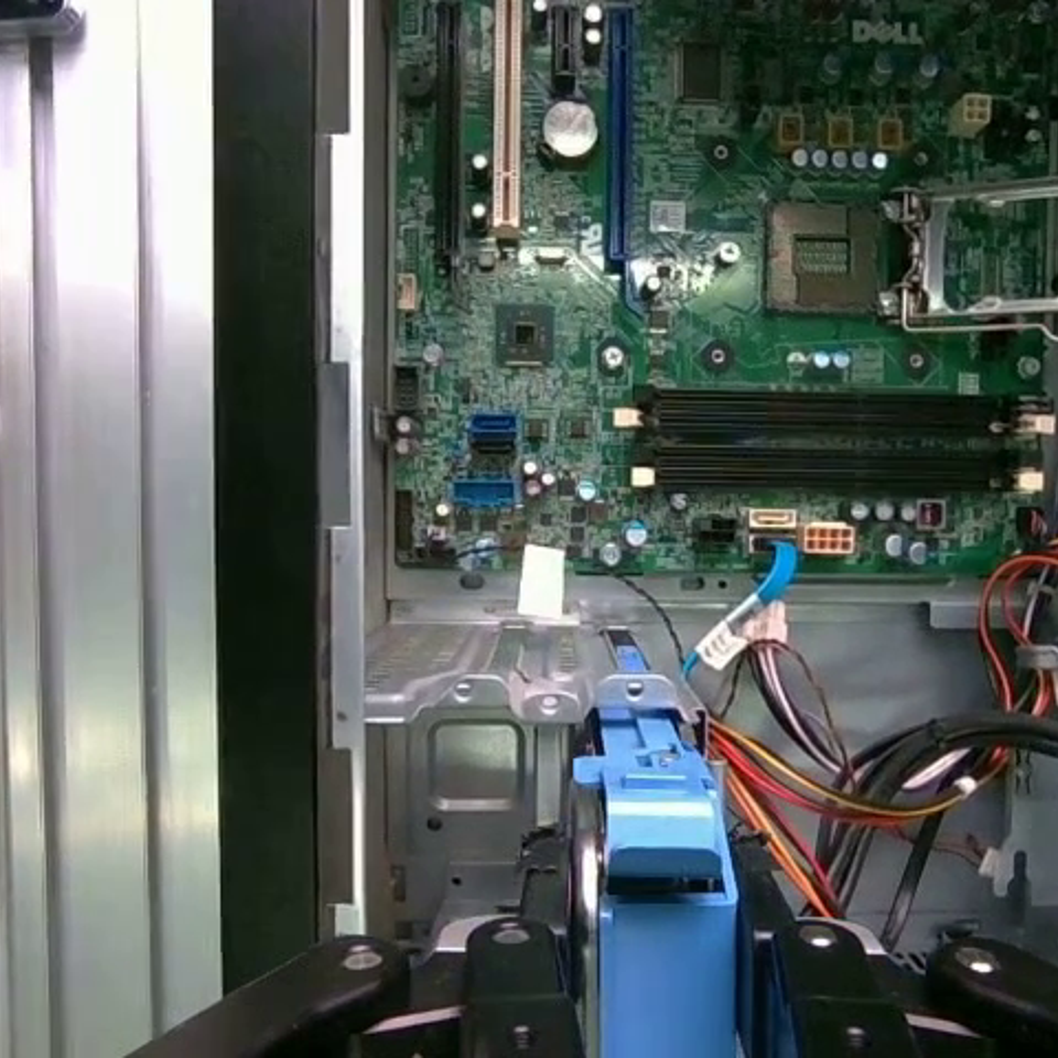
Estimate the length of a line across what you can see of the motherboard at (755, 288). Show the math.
Physical span ≈ 23.8 cm
Opposite edges: (395, 288), (1056, 288)
Apparent span = 1056 - 395 = 661 px
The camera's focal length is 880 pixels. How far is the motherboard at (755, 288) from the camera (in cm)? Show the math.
Depth = focal length * physical span / apparent span = 880 * 23.8 / 661 = 31.7 cm
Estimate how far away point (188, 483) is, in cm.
33.5
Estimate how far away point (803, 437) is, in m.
0.32
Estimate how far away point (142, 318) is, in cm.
33.1
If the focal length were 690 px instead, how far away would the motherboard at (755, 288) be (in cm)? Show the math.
Depth = focal length * physical span / apparent span = 690 * 23.8 / 661 = 24.8 cm
